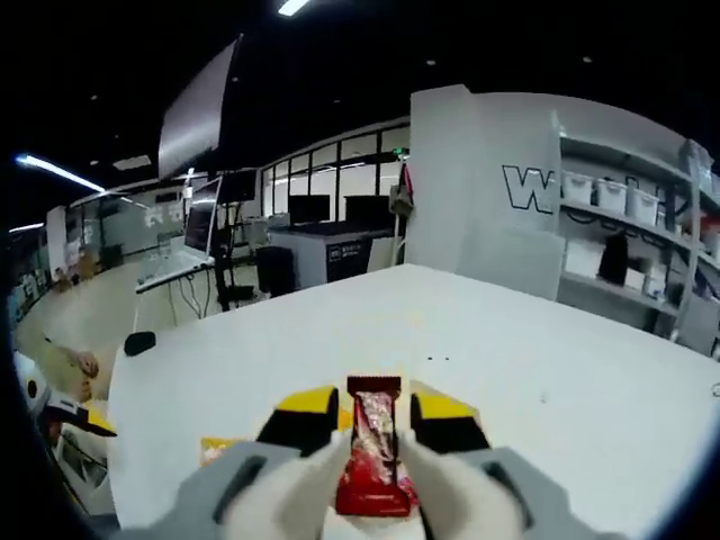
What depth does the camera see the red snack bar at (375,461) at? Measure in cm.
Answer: Looks like 9.9 centimetres.
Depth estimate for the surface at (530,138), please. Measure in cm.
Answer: Roughly 164.5 centimetres from the viewpoint.
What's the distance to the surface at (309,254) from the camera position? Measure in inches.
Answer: It's 88.8 inches away.
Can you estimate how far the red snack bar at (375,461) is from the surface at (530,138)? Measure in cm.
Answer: My estimate is 271.8 centimetres.
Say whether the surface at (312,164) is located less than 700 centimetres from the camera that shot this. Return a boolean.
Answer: True
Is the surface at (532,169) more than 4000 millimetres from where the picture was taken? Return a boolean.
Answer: False
